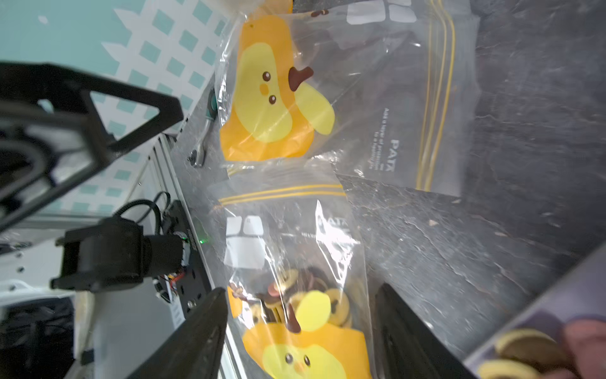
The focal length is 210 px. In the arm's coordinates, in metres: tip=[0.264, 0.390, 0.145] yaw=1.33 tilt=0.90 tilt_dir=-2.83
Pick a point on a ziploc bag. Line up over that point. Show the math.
Ziploc bag: pixel (318, 344)
Spot straight below the gripper: (375, 273)
Offset right in the picture ≈ -0.035 m
Offset up in the picture ≈ -0.047 m
Picture right, in the arm's axes = (cos(yaw), sin(yaw)) = (cos(1.33), sin(1.33)) = (0.238, 0.971)
Picture up, in the arm's axes = (-sin(yaw), cos(yaw)) = (-0.971, 0.238)
Move = offset right × picture right + offset up × picture up = -0.035 × (0.238, 0.971) + (-0.047) × (-0.971, 0.238) = (0.037, -0.045) m
Target = tip + move = (0.264, 0.390) + (0.037, -0.045) = (0.301, 0.345) m
Distance to move = √(0.037² + (-0.045)²) = 0.058 m
Lined up before moving (within 0.02 m)? 0.058 ≥ 0.02, so no
